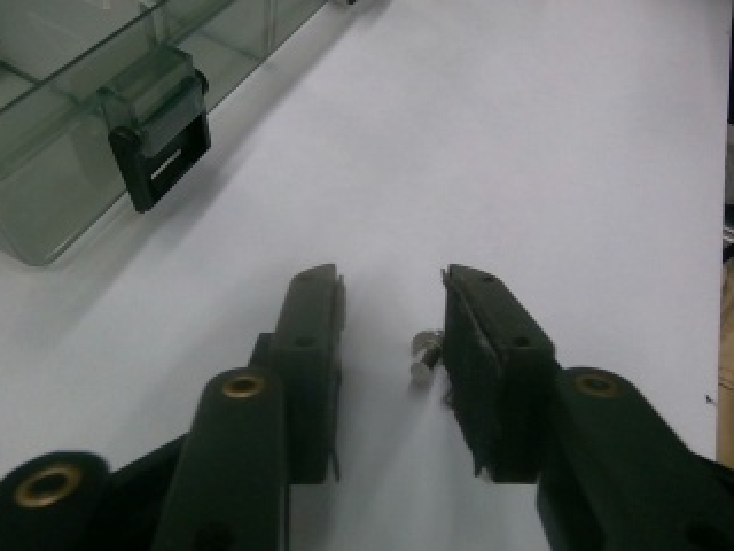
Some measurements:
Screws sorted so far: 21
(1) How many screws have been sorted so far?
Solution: 21 screws
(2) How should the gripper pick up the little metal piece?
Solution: Center the open jaws around it, then close them gently so it doesn't slip or roll away.
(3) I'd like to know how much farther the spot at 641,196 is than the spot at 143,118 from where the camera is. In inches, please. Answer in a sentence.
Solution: The spot at 641,196 is farther by 2.6 in.
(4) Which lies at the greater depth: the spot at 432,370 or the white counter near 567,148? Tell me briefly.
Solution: Probably the white counter near 567,148.
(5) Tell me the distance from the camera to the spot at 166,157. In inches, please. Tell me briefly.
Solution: Around 4.5 in.
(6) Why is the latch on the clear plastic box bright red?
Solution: It isn't red; it's black.
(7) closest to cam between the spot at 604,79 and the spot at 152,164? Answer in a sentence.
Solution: It's the spot at 152,164.
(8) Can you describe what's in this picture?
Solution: A black two-fingered gripper is open over a white surface with a small metal piece by its right finger, and part of a clear plastic box with a black latch is at the upper left.
